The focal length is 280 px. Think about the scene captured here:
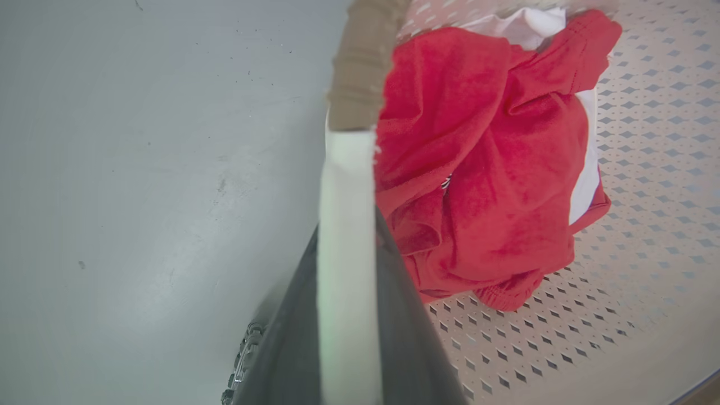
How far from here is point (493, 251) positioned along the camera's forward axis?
19.0cm

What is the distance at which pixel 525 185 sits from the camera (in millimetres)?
175

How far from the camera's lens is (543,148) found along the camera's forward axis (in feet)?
0.558

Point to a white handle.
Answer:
[346,180]
